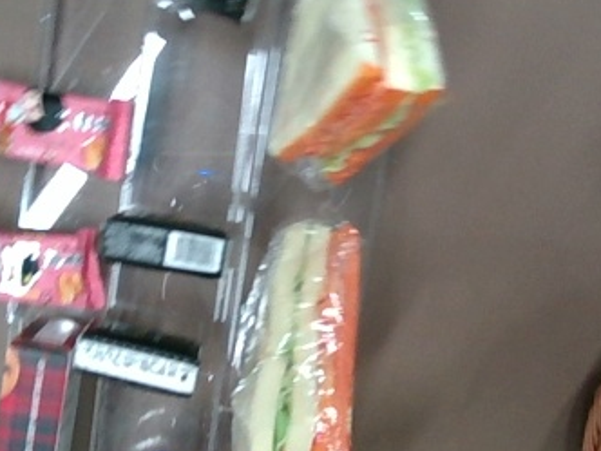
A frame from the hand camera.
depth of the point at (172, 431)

21.7in.

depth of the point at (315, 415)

12.9in.

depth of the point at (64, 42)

20.9in.

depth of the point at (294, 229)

15.7in.

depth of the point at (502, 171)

22.5in.

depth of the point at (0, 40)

20.7in.

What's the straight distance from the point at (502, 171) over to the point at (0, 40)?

The distance is about 16.0in.

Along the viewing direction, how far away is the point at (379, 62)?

Depth: 11.8in.

